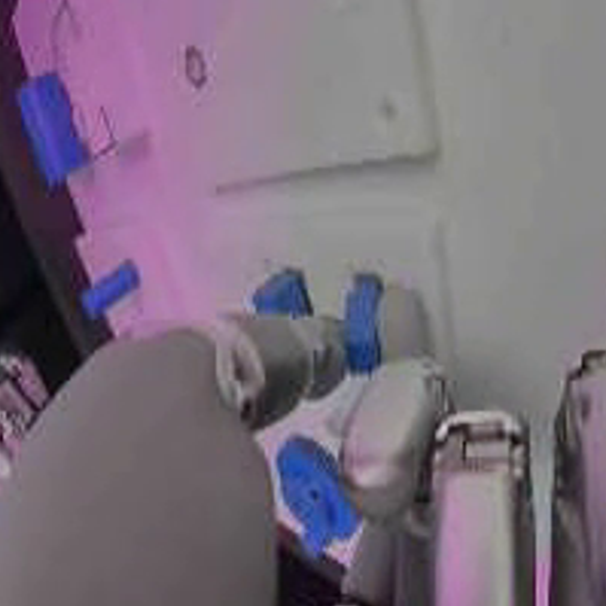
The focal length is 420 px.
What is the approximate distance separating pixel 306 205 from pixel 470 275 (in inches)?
2.43

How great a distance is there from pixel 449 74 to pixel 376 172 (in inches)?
1.35

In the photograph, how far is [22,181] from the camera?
43.3 cm

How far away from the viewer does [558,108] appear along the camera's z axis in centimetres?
8.3

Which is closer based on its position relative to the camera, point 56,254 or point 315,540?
point 315,540

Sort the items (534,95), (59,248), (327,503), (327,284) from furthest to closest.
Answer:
(59,248) > (327,503) > (327,284) > (534,95)

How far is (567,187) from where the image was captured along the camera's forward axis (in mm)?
88

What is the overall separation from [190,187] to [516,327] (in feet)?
0.501

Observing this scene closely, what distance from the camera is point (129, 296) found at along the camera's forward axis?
30.4 centimetres

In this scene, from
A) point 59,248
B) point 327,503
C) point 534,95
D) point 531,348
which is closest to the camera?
point 534,95

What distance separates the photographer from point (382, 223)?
0.126 metres

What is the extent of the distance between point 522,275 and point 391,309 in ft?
0.131

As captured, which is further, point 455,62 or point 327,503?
point 327,503

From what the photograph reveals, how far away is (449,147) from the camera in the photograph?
10.6 centimetres

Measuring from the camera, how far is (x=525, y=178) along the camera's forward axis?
0.095 metres

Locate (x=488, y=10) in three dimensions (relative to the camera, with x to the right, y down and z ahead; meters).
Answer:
(0.043, -0.057, 0.084)

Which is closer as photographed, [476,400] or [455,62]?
[455,62]

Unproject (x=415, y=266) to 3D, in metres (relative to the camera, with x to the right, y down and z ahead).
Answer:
(0.034, -0.009, 0.124)

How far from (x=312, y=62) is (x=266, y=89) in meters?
0.021

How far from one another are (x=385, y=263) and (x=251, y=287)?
0.252 feet

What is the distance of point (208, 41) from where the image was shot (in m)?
0.138

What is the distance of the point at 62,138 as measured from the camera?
24.2cm

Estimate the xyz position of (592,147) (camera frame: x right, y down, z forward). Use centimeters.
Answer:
(6.7, -3.2, 8.1)
